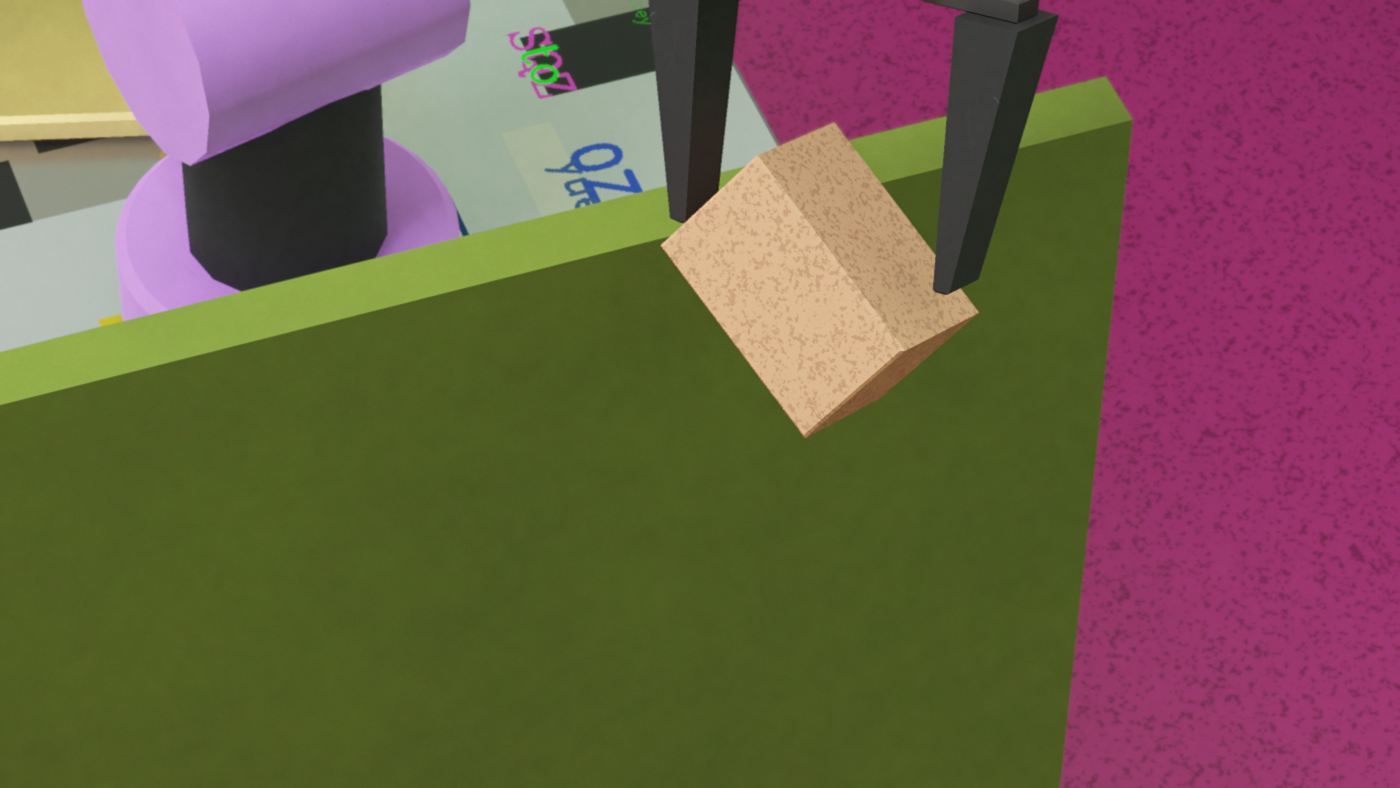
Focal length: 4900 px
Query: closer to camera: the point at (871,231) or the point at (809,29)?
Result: Between the point at (809,29) and the point at (871,231), the nearer to the camera turns out to be the point at (871,231).
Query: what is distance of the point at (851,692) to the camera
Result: In camera coordinates, the point at (851,692) has a depth of 1.61 metres.
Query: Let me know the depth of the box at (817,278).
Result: The box at (817,278) lies at roughly 1.31 metres from the camera.
